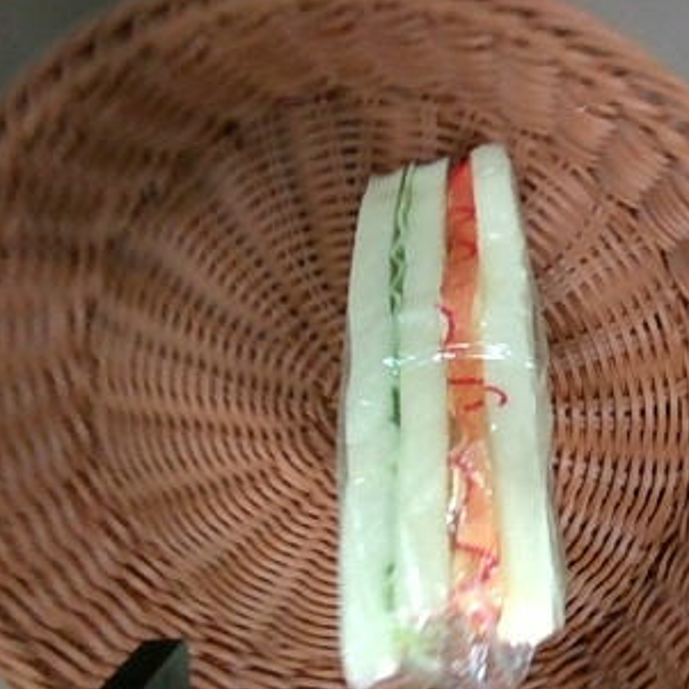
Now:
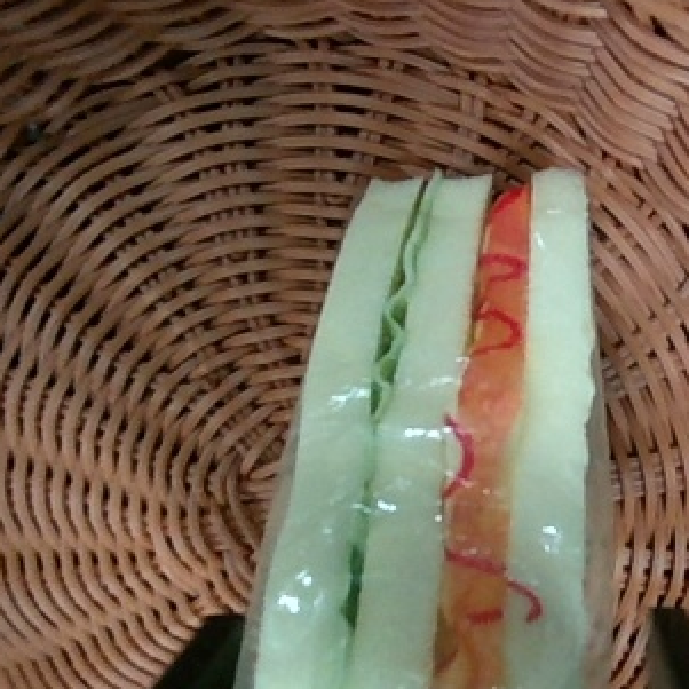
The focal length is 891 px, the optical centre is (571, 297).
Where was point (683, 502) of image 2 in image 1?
[627, 360]
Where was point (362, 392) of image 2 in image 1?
[384, 301]
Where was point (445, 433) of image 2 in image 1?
[436, 312]
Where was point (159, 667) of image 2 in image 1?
[297, 550]
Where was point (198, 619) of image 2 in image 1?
[315, 508]
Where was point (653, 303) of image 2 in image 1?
[577, 225]
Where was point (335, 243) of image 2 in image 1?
[354, 224]
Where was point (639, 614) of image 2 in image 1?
[616, 447]
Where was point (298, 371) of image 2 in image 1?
[350, 321]
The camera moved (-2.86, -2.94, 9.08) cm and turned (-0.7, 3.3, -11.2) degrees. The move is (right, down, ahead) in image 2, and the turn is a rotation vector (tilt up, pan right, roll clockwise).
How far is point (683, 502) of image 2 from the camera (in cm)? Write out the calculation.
Match in image 1: (627, 360)
Lens distortion: small
Without the rotation = (627, 360) rotated by (0.7, -3.3, 11.2) degrees = (564, 354)
Shift in y = 354 - 502 = -148 px
Pixels from centre = 354 - 297 = 57 px
Depth = (focal length * move down - pixels from centre * move ahead) / shift = (891 * (-2.94) - 57 * 9.08) / (-148) = (-2619.54 - 517.56) / (-148) = -3137.1 / (-148) = 21.2 cm
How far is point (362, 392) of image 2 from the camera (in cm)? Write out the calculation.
Match in image 1: (384, 301)
Lens distortion: small
Without the rotation = (384, 301) rotated by (0.7, -3.3, 11.2) degrees = (334, 248)
Shift in y = 248 - 392 = -144 px
Pixels from centre = 248 - 297 = -49 px
Depth = (focal length * move down - pixels from centre * move ahead) / shift = (891 * (-2.94) - (-49) * 9.08) / (-144) = (-2619.54 - (-444.92)) / (-144) = -2174.62 / (-144) = 15.1 cm
